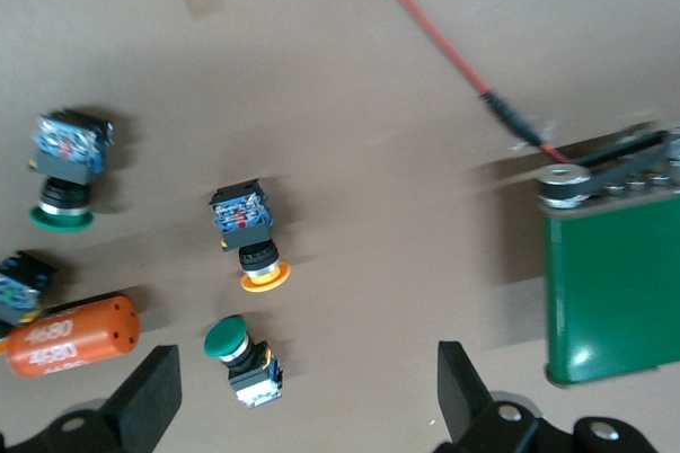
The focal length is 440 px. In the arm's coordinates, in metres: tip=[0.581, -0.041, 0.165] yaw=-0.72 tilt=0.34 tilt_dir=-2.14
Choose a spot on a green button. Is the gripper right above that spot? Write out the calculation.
Green button: pixel (227, 335)
Where the gripper would land: (312, 172)
Gap right in the picture ≈ -0.076 m
Gap up in the picture ≈ -0.132 m
Picture right, in the arm's axes = (cos(yaw), sin(yaw)) = (cos(-0.72), sin(-0.72)) = (0.752, -0.659)
Picture up, in the arm's axes = (-sin(yaw), cos(yaw)) = (0.659, 0.752)
Move = gap right × picture right + gap up × picture up = -0.076 × (0.752, -0.659) + (-0.132) × (0.659, 0.752) = (-0.144, -0.049) m
Goal = tip + move = (0.581, -0.041) + (-0.144, -0.049) = (0.437, -0.090) m
Length of the move = √((-0.144)² + (-0.049)²) = 0.152 m
Lined up (within 0.02 m)? 0.152 ≥ 0.02, so no
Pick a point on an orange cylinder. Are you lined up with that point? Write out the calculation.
Orange cylinder: pixel (102, 329)
Where the gripper would land: (312, 172)
Gap right in the picture ≈ -0.163 m
Gap up in the picture ≈ -0.105 m
Picture right, in the arm's axes = (cos(yaw), sin(yaw)) = (cos(-0.72), sin(-0.72)) = (0.752, -0.659)
Picture up, in the arm's axes = (-sin(yaw), cos(yaw)) = (0.659, 0.752)
Move = gap right × picture right + gap up × picture up = -0.163 × (0.752, -0.659) + (-0.105) × (0.659, 0.752) = (-0.192, 0.028) m
Goal = tip + move = (0.581, -0.041) + (-0.192, 0.028) = (0.389, -0.013) m
Length of the move = √((-0.192)² + 0.028²) = 0.194 m
Lined up (within 0.02 m)? 0.194 ≥ 0.02, so no
